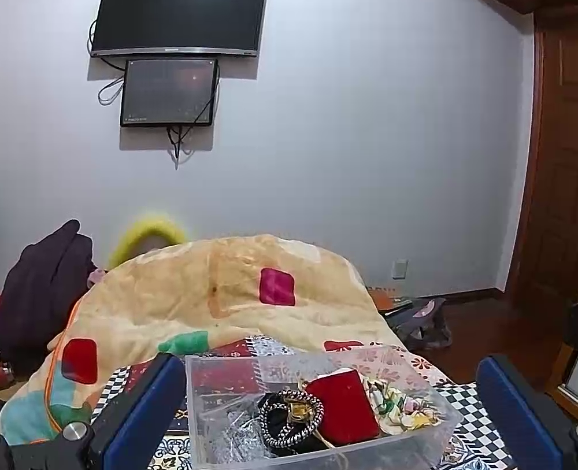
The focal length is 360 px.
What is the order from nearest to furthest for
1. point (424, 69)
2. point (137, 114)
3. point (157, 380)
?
point (157, 380)
point (137, 114)
point (424, 69)

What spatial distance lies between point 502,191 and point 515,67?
85.0 centimetres

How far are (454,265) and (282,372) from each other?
6.246ft

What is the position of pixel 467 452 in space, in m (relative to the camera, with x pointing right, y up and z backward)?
(0.198, -0.249, -0.312)

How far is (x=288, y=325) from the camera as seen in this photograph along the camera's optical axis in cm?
68.2

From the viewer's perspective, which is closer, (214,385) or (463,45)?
(214,385)

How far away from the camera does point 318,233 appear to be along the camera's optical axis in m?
1.719

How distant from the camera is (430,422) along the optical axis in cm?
27.0

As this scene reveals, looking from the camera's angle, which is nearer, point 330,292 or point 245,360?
point 245,360

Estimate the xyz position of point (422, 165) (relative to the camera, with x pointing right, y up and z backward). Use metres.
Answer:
(0.698, 0.377, -1.767)

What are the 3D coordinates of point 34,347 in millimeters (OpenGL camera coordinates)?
(-581, -234, -616)

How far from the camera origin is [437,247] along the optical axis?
193.2 cm

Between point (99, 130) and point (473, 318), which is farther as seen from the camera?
point (473, 318)

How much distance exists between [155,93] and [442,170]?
1.495 meters

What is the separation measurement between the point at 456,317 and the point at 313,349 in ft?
5.369

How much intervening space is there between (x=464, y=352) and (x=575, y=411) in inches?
26.99

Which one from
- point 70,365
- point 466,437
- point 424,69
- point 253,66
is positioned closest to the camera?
point 466,437

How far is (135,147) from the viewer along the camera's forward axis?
1.399 m

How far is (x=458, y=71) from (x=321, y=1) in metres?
0.863

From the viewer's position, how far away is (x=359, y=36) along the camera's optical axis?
4.951 ft

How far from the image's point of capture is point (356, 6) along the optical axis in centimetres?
146.5

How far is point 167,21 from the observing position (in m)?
1.219

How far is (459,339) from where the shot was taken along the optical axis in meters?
1.674
